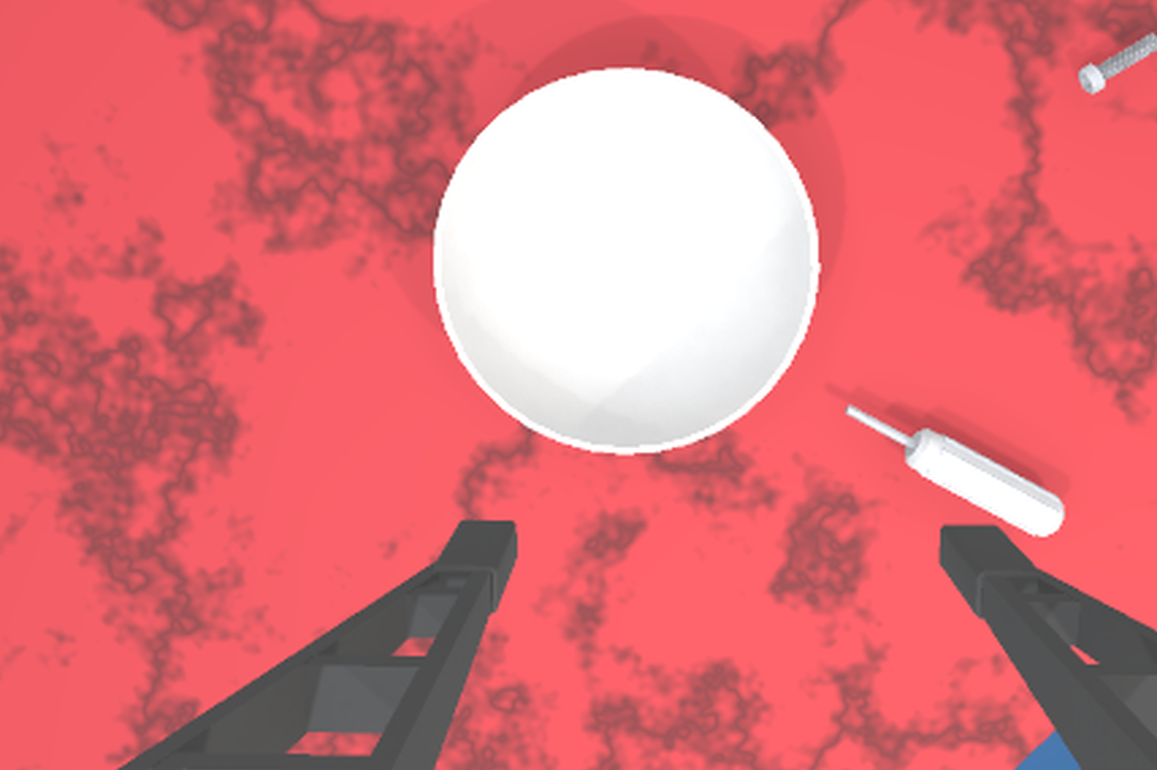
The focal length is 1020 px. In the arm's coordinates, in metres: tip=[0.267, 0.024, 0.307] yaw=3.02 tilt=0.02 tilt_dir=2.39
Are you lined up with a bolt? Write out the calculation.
Bolt: at (1117, 63)
Spot straight below the gripper: (677, 290)
Error right in the picture ≈ 0.197 m
Error up in the picture ≈ 0.104 m
Picture right, in the arm's axes = (cos(yaw), sin(yaw)) = (cos(3.02), sin(3.02)) = (-0.993, 0.121)
Picture up, in the arm's axes = (-sin(yaw), cos(yaw)) = (-0.121, -0.993)
Move = error right × picture right + error up × picture up = 0.197 × (-0.993, 0.121) + 0.104 × (-0.121, -0.993) = (-0.208, -0.079) m
New position = tip + move = (0.267, 0.024) + (-0.208, -0.079) = (0.059, -0.055) m
Distance to move = √((-0.208)² + (-0.079)²) = 0.222 m
Lined up (within 0.02 m)? 0.222 ≥ 0.02, so no
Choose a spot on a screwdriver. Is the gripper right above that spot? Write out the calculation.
Screwdriver: at (976, 478)
Spot straight below the gripper: (677, 290)
Error right in the picture ≈ 0.140 m
Error up in the picture ≈ -0.086 m
Picture right, in the arm's axes = (cos(yaw), sin(yaw)) = (cos(3.02), sin(3.02)) = (-0.993, 0.121)
Picture up, in the arm's axes = (-sin(yaw), cos(yaw)) = (-0.121, -0.993)
Move = error right × picture right + error up × picture up = 0.140 × (-0.993, 0.121) + (-0.086) × (-0.121, -0.993) = (-0.129, 0.102) m
New position = tip + move = (0.267, 0.024) + (-0.129, 0.102) = (0.138, 0.126) m
Distance to move = √((-0.129)² + 0.102²) = 0.164 m
Lined up (within 0.02 m)? 0.164 ≥ 0.02, so no
